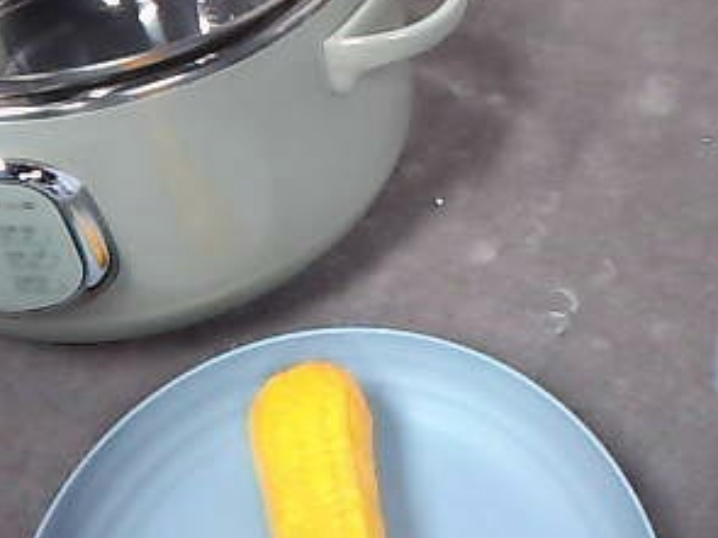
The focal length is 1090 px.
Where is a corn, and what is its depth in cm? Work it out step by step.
Position in the image: (312, 424)
Opposite edges: (269, 516), (377, 496)
Apparent size = √((377 - 269)² + (516 - 496)²) = 110 px
True size ≈ 3.4 cm
Depth = focal length · true size / apparent size = 1090 · 3.4 / 110 = 33.7 cm
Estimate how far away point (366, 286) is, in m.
0.449
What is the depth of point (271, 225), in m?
0.399
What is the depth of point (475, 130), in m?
0.509
